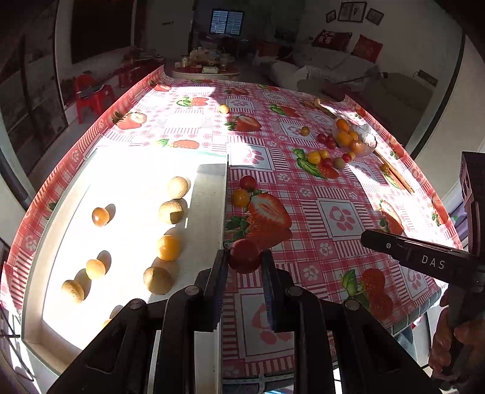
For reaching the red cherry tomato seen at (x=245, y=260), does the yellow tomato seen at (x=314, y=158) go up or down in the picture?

down

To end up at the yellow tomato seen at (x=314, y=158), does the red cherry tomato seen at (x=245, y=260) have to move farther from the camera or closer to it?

farther

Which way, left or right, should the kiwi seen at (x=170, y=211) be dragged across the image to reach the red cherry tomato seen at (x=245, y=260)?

right

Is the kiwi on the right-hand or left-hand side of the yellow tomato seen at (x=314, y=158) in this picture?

left

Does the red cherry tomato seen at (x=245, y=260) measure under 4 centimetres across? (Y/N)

Y.

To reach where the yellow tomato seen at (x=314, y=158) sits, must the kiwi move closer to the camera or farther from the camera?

farther

